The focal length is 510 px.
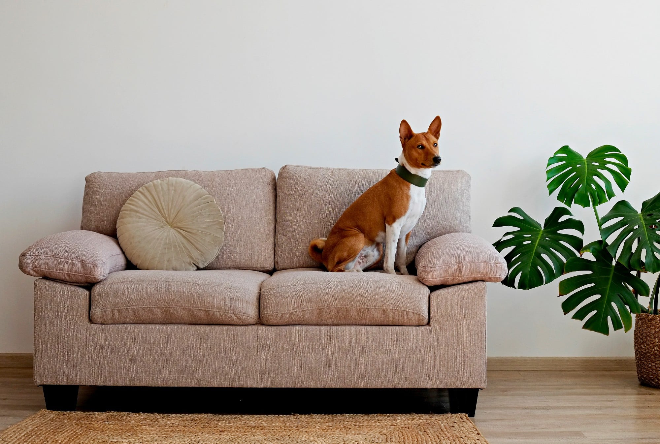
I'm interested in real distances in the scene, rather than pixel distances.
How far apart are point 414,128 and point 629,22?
50.0 inches

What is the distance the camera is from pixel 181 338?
184cm

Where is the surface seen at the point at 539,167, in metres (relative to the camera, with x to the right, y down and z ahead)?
(1.13, -0.30, 2.76)

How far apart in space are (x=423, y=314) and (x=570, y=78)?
1.73 metres

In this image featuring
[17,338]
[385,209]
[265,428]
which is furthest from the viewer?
[17,338]

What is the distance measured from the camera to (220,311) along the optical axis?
183 cm

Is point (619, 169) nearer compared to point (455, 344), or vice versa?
point (455, 344)

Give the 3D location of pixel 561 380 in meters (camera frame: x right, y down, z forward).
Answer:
(1.11, 0.76, 2.44)

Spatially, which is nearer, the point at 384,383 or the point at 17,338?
the point at 384,383

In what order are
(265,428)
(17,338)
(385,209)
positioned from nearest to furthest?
1. (265,428)
2. (385,209)
3. (17,338)

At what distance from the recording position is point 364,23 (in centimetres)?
276

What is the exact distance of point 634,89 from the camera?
275cm

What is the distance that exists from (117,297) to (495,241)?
1.89m

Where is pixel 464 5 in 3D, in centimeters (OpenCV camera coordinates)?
(73, -117, 275)

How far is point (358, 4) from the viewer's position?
108 inches

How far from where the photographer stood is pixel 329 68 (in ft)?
9.10

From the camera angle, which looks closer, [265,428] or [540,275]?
[265,428]

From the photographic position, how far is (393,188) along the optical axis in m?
2.15

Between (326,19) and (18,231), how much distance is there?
202cm

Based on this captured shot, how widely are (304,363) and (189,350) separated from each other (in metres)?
0.42

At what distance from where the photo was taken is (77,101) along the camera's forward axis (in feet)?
9.12

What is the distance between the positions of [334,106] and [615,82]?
1.52 m

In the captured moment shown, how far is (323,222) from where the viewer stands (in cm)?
240
